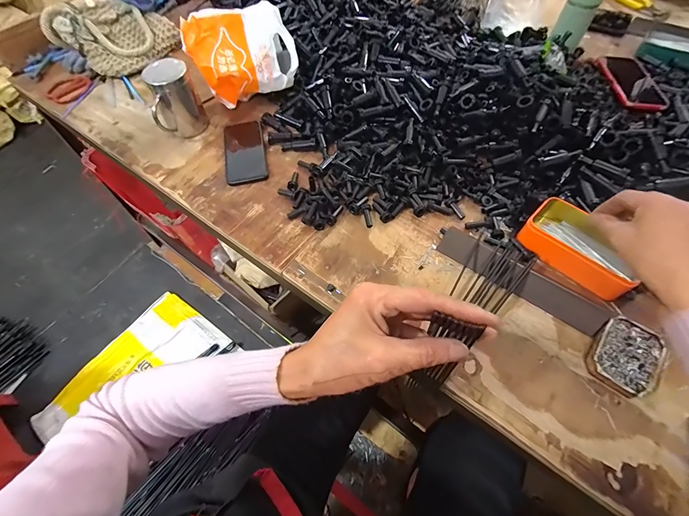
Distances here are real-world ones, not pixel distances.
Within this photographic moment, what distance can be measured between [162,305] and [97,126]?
0.724 metres

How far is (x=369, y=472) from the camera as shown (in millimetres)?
997

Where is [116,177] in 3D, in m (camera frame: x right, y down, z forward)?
(-0.683, -0.244, 0.965)

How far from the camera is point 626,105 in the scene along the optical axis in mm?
612

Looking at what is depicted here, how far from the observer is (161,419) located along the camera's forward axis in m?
0.318

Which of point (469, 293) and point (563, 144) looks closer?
point (469, 293)

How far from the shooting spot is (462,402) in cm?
42.4

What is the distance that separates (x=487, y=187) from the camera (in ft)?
1.813

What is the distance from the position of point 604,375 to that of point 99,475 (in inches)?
20.24

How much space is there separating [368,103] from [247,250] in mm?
343

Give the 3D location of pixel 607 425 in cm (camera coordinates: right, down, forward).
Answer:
(28.8, 18.2, 40.0)

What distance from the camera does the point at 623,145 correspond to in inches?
20.58

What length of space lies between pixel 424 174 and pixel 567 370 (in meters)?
0.339

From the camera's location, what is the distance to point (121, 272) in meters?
1.296

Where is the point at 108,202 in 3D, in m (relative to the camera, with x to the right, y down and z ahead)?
(-1.017, -0.242, 1.392)

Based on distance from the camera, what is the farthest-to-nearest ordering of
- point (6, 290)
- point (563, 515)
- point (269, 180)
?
point (6, 290), point (563, 515), point (269, 180)

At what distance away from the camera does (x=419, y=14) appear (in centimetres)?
77.6

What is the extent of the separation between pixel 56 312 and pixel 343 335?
1.475 metres

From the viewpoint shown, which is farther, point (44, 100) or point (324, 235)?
point (44, 100)

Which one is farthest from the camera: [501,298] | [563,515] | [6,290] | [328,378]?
[6,290]

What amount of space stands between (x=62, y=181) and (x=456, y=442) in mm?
1958

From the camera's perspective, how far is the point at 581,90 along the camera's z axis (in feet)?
1.898

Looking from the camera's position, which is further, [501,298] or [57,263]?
[57,263]
